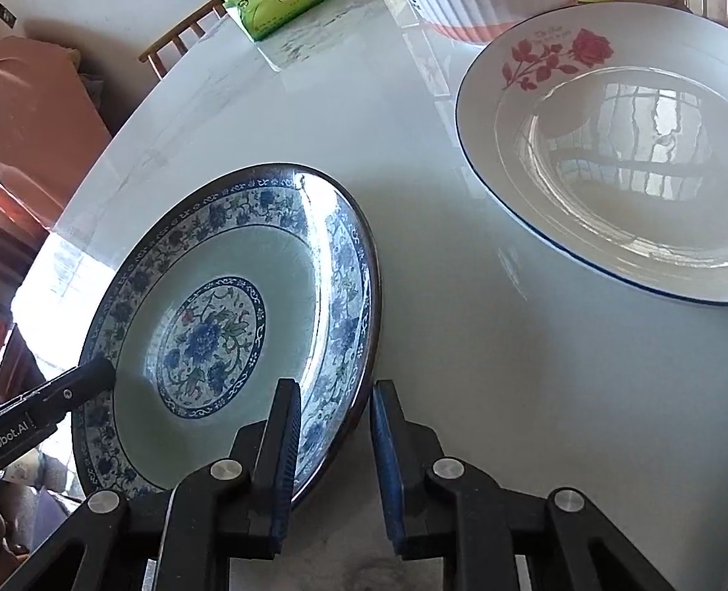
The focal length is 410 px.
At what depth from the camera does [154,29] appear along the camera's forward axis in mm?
1316

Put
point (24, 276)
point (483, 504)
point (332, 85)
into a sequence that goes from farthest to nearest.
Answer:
1. point (24, 276)
2. point (332, 85)
3. point (483, 504)

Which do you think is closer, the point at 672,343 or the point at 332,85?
the point at 672,343

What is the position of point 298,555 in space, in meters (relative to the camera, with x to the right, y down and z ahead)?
(-0.021, 0.091, 0.120)

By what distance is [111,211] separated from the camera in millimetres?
345

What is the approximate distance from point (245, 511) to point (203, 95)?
427 millimetres

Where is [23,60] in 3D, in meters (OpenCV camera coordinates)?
(-1.750, -1.239, 1.273)

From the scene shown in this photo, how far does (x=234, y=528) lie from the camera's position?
2.54 inches

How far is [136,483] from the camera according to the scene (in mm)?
153

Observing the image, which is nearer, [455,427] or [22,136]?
[455,427]

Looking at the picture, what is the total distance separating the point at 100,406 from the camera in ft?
0.604

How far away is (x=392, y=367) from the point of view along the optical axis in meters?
0.142

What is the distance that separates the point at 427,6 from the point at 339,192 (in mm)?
124

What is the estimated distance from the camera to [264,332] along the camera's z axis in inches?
6.63

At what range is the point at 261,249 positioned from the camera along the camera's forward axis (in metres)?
0.191

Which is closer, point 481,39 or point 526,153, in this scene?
point 526,153

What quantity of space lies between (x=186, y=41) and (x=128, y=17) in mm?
474

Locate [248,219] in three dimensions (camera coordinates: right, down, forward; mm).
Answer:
(-60, -39, 202)

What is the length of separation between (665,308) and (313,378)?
0.410ft

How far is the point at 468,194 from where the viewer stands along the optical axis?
0.162 meters

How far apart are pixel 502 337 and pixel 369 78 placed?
19.7 cm

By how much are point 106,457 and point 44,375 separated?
181 mm

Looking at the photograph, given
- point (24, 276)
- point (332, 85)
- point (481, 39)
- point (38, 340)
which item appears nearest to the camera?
point (481, 39)
